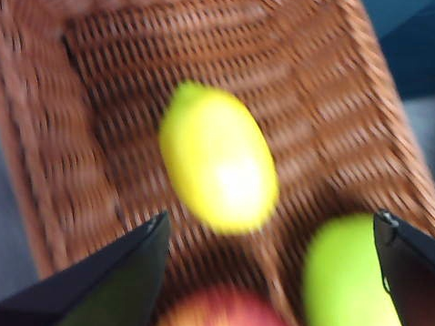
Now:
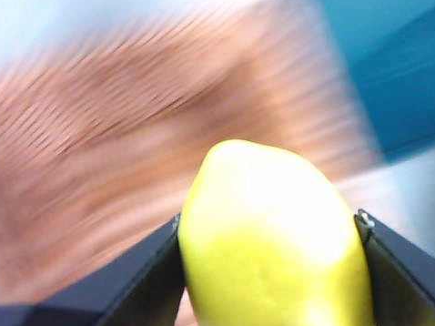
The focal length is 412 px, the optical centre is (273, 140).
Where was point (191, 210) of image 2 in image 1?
moved
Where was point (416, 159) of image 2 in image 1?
[433, 106]
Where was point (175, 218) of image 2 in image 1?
on the gripper
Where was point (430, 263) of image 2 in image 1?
on the gripper
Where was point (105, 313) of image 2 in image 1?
on the gripper
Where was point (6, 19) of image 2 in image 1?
out of view
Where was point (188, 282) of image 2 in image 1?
on the gripper
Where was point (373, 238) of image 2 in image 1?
on the gripper
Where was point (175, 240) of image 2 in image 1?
on the gripper
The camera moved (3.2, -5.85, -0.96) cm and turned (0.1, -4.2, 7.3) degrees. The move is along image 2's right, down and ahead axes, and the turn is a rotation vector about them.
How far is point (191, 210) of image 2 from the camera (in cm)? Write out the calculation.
Same point in image 1: it moved, so can't triangulate
Estimated depth ≈ 11.0 cm
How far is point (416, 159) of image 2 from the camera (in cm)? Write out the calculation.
Same point in image 1: (433, 106)
Lens distortion: small
Without the rotation = (433, 106) rotated by (-0.1, 4.2, -7.3) degrees = (463, 83)
Parallax in y = 83 − 159 = -76 px
Pixels from centre = 83 − 140 = -57 px
Depth = (focal length × move down − pixels from centre × move ahead) ÷ parallax = (412 × (-5.85) − (-57) × (-0.96)) ÷ (-76) = (-2410.2 − 54.72) ÷ (-76) = -2464.92 ÷ (-76) = 32.4 cm
